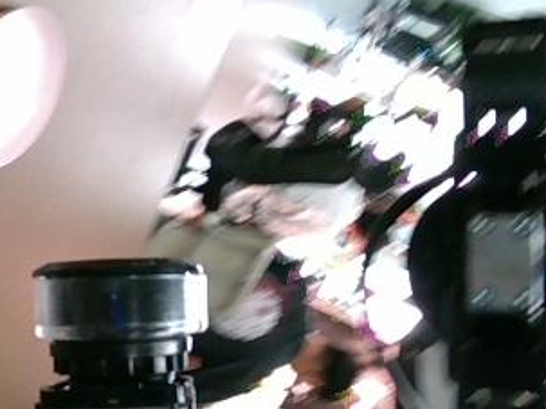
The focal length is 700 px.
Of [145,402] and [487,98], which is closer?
[145,402]

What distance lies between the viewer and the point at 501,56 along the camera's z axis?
10.27 inches

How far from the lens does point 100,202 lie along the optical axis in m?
1.140

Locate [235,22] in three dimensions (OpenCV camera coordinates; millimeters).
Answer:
(-78, -355, 1393)

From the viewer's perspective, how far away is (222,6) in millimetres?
1295

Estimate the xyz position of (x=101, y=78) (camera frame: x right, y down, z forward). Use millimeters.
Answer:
(-240, -176, 964)

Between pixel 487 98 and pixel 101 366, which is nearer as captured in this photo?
pixel 101 366

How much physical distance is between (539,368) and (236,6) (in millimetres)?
1213

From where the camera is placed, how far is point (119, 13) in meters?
0.940

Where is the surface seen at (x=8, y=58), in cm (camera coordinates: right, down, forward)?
(-28.6, -15.9, 73.4)

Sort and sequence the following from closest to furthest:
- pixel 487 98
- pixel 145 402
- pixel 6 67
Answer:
pixel 145 402
pixel 487 98
pixel 6 67

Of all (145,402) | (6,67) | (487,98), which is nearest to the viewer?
(145,402)

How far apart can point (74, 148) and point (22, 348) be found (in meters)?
0.354

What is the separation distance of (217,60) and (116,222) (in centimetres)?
38.5

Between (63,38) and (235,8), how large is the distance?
0.585 metres

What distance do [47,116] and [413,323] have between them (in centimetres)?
68.8

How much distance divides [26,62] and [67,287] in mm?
703

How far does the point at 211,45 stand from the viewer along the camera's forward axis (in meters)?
1.329

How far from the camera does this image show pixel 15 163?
83.9cm

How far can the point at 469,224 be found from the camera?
256 mm

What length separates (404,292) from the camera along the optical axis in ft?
0.855

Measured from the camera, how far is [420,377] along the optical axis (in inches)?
10.54

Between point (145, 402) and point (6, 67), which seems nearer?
point (145, 402)
